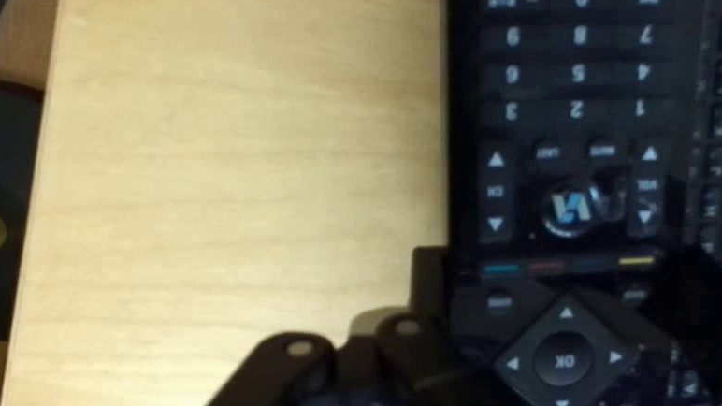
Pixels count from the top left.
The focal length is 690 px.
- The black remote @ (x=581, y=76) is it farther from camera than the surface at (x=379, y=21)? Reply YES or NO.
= NO
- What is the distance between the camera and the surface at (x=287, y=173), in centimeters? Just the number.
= 17.6
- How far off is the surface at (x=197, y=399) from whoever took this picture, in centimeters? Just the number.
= 19.5
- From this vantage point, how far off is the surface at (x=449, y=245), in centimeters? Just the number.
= 15.4
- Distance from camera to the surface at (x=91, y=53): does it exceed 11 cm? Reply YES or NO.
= YES
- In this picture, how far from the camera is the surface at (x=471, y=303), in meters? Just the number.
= 0.155
